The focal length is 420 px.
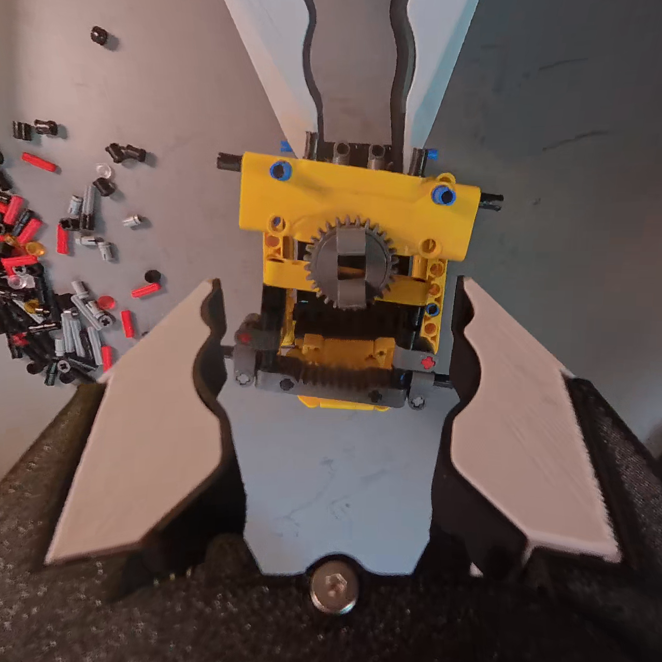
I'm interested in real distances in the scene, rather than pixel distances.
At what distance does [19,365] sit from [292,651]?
0.919ft

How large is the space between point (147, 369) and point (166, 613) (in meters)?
0.055

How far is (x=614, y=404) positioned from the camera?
24.7 centimetres

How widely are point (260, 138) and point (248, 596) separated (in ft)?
0.711

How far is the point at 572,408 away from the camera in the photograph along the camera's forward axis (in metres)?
0.082

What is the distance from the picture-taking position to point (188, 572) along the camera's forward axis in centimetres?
6.9

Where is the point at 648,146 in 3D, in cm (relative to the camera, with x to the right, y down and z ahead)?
(16.7, -9.7, 21.0)

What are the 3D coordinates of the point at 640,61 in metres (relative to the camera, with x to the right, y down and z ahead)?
(0.155, -0.135, 0.201)

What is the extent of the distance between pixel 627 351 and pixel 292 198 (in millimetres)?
223

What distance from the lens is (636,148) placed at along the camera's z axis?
0.692ft

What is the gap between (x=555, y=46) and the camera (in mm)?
201

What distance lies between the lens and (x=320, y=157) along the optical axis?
141mm

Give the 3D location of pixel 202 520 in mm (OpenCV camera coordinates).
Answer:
(-20, 30, 68)

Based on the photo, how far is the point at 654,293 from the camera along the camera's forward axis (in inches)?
9.02

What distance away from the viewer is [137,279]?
242 millimetres

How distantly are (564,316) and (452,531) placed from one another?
0.657 feet

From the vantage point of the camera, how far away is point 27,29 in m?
0.212
